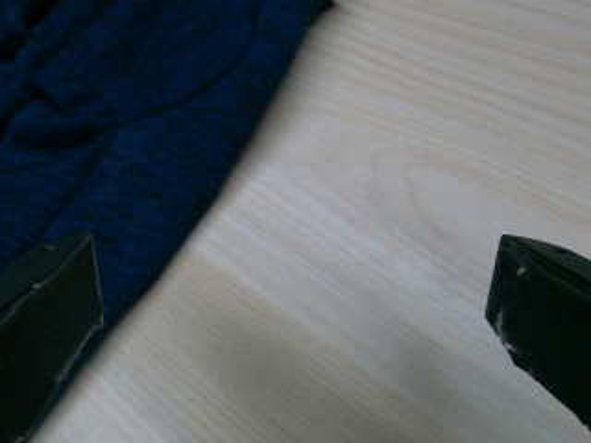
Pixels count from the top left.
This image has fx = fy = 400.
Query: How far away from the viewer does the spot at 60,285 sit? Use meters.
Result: 0.068 meters
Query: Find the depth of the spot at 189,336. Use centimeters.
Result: 13.2 centimeters
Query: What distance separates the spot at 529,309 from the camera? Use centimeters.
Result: 8.2 centimeters
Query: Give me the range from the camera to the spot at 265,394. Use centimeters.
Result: 12.4 centimeters
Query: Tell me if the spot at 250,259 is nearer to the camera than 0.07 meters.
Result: no
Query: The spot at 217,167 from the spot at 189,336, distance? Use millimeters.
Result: 66 millimeters
